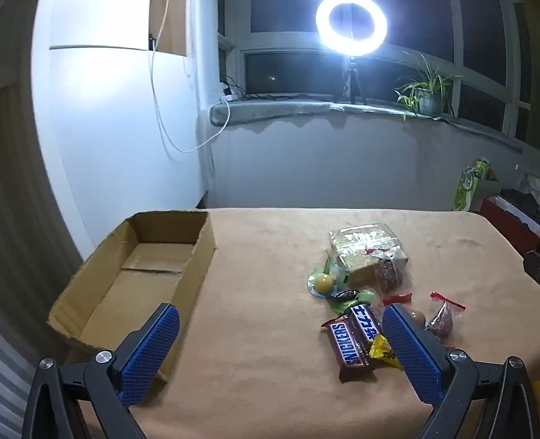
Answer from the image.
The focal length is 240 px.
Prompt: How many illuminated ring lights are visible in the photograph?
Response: One ring light

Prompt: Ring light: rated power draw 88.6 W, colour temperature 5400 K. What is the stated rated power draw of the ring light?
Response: The stated rated power draw of the ring light is 88.6 W.

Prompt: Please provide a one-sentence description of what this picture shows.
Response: A two-fingered gripper with blue pads faces a tan-covered surface holding an open box and an assortment of packaged items, with a lit ring light and a potted plant by the windows behind.

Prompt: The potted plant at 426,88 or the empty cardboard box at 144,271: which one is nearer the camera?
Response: The empty cardboard box

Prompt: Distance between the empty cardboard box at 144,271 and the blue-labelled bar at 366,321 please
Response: 332 mm

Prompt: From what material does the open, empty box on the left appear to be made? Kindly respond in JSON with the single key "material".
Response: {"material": "cardboard"}

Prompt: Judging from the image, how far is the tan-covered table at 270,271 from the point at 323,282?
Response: 82 mm

